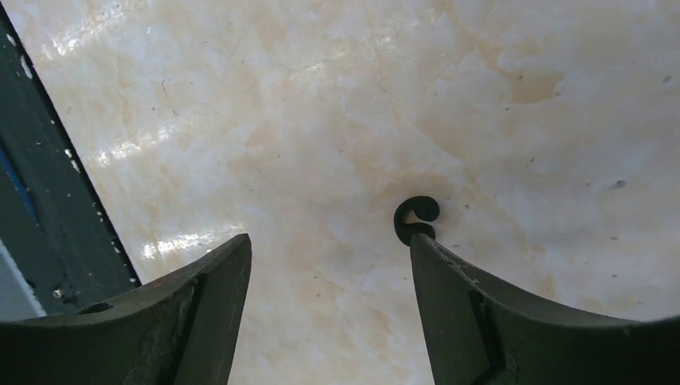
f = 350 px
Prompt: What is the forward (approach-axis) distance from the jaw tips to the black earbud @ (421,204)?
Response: 3.0 centimetres.

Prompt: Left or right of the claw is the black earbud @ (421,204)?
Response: Right.

